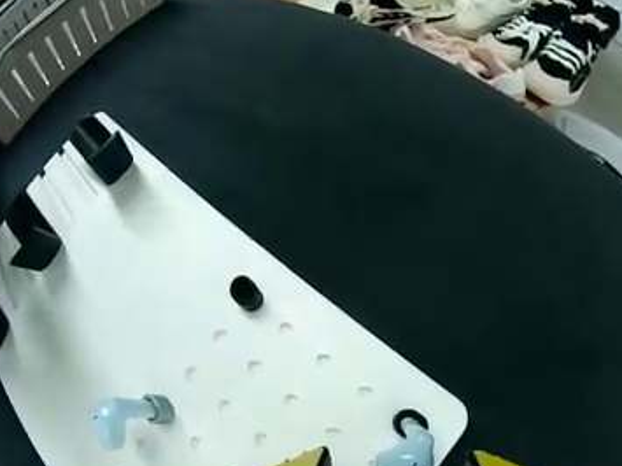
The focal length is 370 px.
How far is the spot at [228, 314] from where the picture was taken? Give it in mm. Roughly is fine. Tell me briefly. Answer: The spot at [228, 314] sits about 149 mm away.
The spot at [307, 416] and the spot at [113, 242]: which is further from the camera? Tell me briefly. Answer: It would be the spot at [113, 242].
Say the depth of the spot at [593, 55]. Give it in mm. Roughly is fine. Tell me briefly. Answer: Looks like 490 mm.
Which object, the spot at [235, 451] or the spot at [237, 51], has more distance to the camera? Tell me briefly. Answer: The spot at [237, 51] is deeper.
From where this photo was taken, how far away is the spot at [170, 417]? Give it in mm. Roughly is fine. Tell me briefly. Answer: Around 130 mm.
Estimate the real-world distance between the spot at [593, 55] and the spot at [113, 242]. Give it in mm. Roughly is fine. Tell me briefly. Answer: About 765 mm.
